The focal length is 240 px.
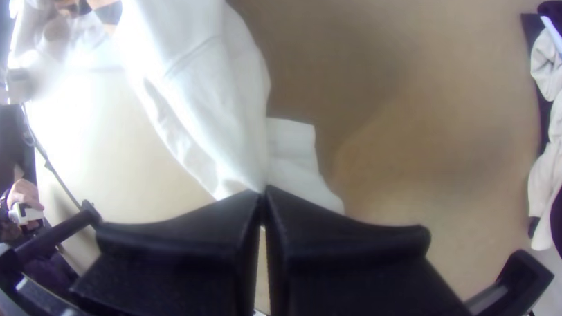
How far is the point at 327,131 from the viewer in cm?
19.6

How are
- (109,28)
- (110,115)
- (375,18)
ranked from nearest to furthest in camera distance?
(375,18) → (109,28) → (110,115)

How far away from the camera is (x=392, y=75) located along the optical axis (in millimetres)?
172

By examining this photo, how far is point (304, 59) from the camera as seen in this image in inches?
7.13

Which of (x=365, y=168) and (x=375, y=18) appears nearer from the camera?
(x=375, y=18)

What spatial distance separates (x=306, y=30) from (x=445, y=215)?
8.89 inches

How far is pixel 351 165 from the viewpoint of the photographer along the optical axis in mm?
202

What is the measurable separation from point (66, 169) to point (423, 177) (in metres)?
0.519

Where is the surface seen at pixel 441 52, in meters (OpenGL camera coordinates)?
(0.141, 0.085, -0.156)

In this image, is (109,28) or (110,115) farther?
(110,115)

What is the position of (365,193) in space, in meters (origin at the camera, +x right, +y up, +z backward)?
(0.077, -0.034, -0.207)

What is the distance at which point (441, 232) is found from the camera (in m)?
0.205

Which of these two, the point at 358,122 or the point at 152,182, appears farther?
the point at 152,182

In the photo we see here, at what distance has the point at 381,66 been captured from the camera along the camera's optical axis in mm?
171

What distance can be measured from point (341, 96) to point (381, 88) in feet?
0.115

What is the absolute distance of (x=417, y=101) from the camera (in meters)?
0.174

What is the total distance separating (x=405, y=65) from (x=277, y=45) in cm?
11.0

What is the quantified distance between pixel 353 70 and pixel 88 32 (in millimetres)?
330

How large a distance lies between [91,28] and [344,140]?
0.331 meters

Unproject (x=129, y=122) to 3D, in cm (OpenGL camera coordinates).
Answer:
(-17.5, 3.7, -23.2)

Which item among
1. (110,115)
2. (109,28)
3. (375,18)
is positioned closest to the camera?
(375,18)

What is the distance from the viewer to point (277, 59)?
0.605ft

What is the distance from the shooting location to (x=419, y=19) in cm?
15.1
